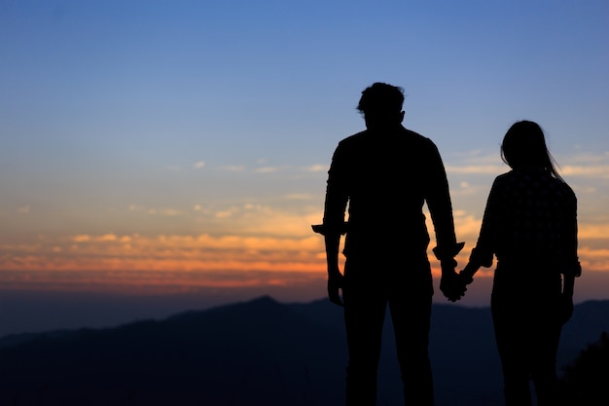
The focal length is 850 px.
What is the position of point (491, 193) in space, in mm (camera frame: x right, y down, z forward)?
(1537, -80, 6980)

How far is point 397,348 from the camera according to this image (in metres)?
6.82

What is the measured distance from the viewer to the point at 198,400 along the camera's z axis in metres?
12.0

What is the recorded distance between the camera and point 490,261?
6.99m

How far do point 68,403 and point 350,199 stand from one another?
8.70m

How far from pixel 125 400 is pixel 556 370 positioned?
7156 mm

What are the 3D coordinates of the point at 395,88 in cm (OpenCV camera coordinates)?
(74, -93, 691)

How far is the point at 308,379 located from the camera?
1066 centimetres

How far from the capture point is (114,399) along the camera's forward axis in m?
12.7

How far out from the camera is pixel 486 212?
7.00 m

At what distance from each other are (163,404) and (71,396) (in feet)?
7.96

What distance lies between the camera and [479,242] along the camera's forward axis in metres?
7.01

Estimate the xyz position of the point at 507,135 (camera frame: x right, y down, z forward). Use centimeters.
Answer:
(169, -56, 707)

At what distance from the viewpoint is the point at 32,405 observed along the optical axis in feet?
38.3

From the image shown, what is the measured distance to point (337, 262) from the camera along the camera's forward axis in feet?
23.0
